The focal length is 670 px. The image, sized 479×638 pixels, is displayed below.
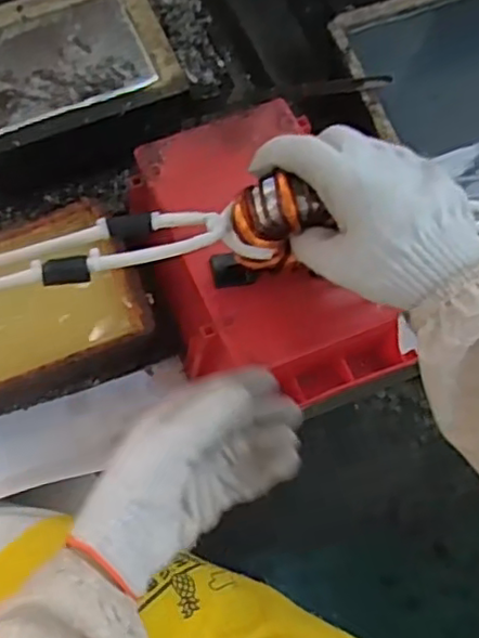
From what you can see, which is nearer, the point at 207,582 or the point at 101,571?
the point at 101,571

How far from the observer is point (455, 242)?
0.401 metres

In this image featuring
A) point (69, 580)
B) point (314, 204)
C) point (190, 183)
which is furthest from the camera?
point (190, 183)

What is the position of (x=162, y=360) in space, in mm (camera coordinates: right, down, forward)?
(-71, 39, 598)

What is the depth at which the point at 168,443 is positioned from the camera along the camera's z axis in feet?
1.267

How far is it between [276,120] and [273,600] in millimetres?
385

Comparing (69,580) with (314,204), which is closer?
(69,580)

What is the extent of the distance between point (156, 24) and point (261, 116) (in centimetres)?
14.4

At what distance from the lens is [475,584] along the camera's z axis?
135.2 centimetres

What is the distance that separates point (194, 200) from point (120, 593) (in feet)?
0.989

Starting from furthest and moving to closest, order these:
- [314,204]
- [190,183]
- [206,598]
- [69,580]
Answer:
1. [190,183]
2. [206,598]
3. [314,204]
4. [69,580]

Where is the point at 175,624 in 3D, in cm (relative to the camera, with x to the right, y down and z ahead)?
(-4.7, 22.7, 46.5)

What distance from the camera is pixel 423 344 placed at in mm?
399

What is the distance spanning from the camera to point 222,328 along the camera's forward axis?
19.54 inches

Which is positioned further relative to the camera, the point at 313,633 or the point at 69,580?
the point at 313,633

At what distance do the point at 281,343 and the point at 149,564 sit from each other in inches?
7.68

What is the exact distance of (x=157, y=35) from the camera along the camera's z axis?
629 millimetres

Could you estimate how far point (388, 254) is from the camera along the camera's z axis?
40.1 cm

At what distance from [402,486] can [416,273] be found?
1115 mm

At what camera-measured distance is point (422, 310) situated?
39.9 centimetres

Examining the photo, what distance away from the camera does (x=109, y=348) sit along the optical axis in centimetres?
52.9

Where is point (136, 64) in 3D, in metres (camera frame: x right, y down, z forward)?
(-0.094, -0.216, 0.614)

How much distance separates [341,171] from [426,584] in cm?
118.5
